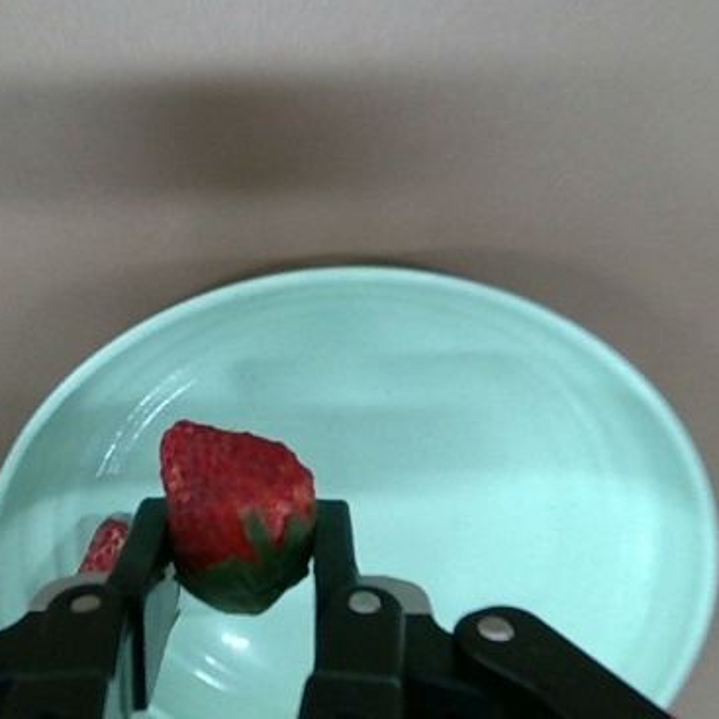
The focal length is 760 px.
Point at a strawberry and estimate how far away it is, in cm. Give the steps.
Pixel: (238, 506)
Opposite edges: (221, 610), (245, 433)
Size in pixels = sqrt((245 - 221)**2 + (610 - 433)**2) = 179 px
Real size ~ 3.3 cm
Distance from the camera = focal length * real size / size in pixels = 760 * 3.3 / 179 = 14.0 cm
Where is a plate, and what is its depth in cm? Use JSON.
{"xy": [539, 443], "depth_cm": 21.3}
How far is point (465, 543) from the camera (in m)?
0.23
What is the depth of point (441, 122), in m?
0.19
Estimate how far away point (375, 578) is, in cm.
13.4
